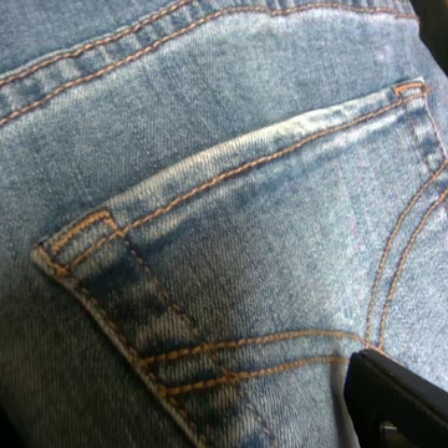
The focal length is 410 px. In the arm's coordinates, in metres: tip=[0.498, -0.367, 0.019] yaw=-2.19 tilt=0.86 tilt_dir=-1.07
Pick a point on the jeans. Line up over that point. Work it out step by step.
Jeans: pixel (198, 181)
Where the gripper would land: (180, 370)
Offset right in the picture: about -0.003 m
Offset up in the picture: about 0.042 m
Picture right, in the arm's axes = (cos(yaw), sin(yaw)) = (cos(-2.19), sin(-2.19)) = (-0.580, -0.814)
Picture up, in the arm's axes = (-sin(yaw), cos(yaw)) = (0.814, -0.580)
Move = offset right * picture right + offset up * picture up = -0.003 * (-0.580, -0.814) + 0.042 * (0.814, -0.580) = (0.036, -0.022) m
Goal = tip + move = (0.498, -0.367) + (0.036, -0.022) = (0.534, -0.389) m
Length of the move = sqrt(0.036^2 + (-0.022)^2) = 0.042 m
Lined up before moving (within 0.02 m)? 0.042 >= 0.02, so no
